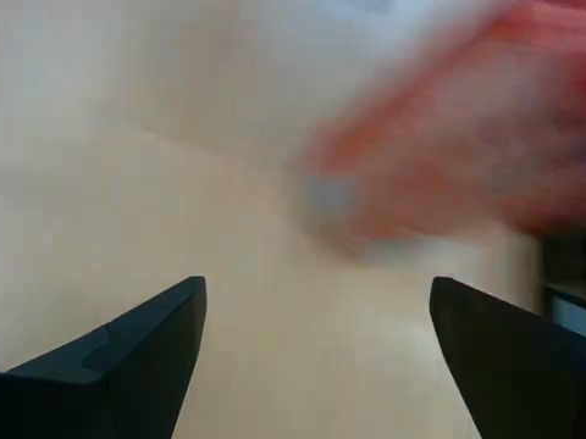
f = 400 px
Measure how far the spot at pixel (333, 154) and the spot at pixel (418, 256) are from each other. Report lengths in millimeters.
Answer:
65
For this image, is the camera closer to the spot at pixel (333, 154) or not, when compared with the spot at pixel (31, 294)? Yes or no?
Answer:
No.
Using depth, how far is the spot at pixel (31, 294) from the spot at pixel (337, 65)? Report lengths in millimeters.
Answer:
167
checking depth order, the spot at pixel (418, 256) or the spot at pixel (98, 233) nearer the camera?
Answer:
spot at pixel (98, 233)
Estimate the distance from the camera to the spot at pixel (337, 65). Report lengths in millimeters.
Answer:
202
